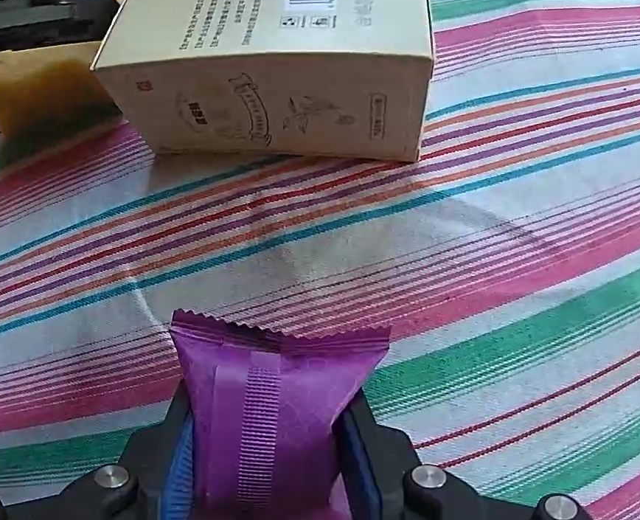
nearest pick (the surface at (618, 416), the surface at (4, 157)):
the surface at (618, 416)
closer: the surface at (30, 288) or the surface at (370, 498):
the surface at (370, 498)
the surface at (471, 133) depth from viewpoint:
5.9 inches
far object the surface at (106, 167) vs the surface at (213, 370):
the surface at (106, 167)
